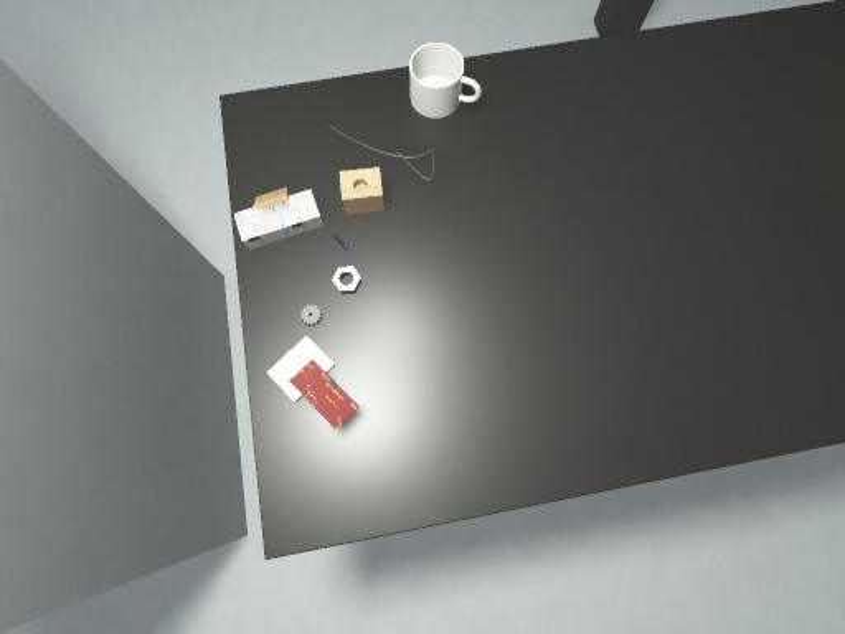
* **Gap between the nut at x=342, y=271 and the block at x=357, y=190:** 0.103 metres
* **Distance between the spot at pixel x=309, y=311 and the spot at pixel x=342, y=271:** 0.081 metres
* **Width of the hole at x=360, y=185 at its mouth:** 0.024 metres
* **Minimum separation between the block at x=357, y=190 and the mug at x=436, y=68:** 0.154 metres
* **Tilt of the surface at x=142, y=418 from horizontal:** 90 degrees
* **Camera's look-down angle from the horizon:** 74 degrees
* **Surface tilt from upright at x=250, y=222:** 90 degrees
